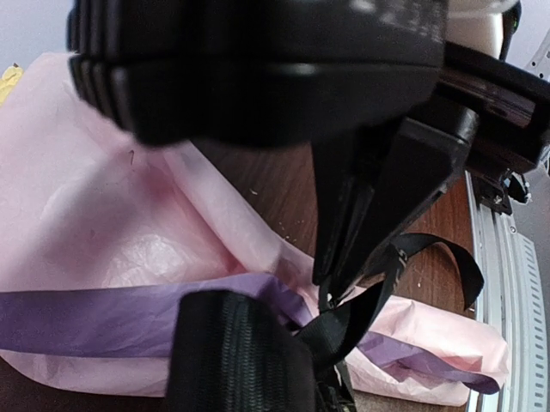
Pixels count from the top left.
How far from the camera would you say the surface at column 59, row 249 is? Reply in plain English.
Looking through the camera, the surface at column 59, row 249 is about 13.3 cm away.
Compute the norm of the vector from the surface at column 416, row 284 to the surface at column 43, row 122. Reply in plain English.
The surface at column 43, row 122 lies at a distance from the surface at column 416, row 284 of about 32.5 cm.
which one closer to camera, the surface at column 416, row 284 or the surface at column 482, row 59? Reply in plain English.
Between the surface at column 416, row 284 and the surface at column 482, row 59, the one closer to the camera is the surface at column 482, row 59.
Compared with the surface at column 95, row 333, is the surface at column 43, row 122 closer to the camera?
no
Depth of the surface at column 42, row 123 from the viewer? Reply in plain English.
The range from the camera to the surface at column 42, row 123 is 14.3 cm.
For this image, determine the depth of the surface at column 322, row 233. Reply in plain English.
The z-distance from the camera to the surface at column 322, row 233 is 11.1 cm.
Please estimate how far the surface at column 59, row 249 lies from the surface at column 95, row 333. Reply in plain English.
The surface at column 95, row 333 lies at a distance from the surface at column 59, row 249 of about 5.5 cm.
